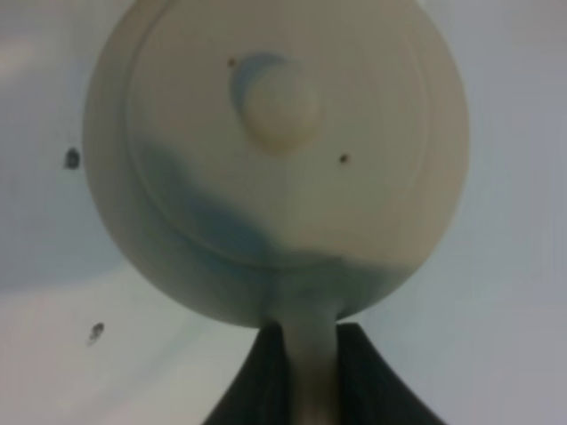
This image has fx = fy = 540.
- How do the surface at (554, 285) and the brown teapot near (275, 159) compare, which is closer to the camera?
- Closer: the brown teapot near (275, 159)
- Which is at a greater distance from the camera, the surface at (54, 360) or the surface at (273, 404)?
- I'd go with the surface at (54, 360).
- Is the surface at (107, 352) farther from the camera than the surface at (262, 382), or is it the other way around?
- The surface at (107, 352) is further away.
- What is the Euclidean distance between the brown teapot near (275, 159) and the surface at (146, 354)?
- I'd say 13.3 centimeters.
- What depth would a depth sensor at the camera report for the surface at (501, 12)?
- The surface at (501, 12) sits about 25.3 centimeters away.
- the depth at the surface at (146, 354)?
- Roughly 25.2 centimeters.
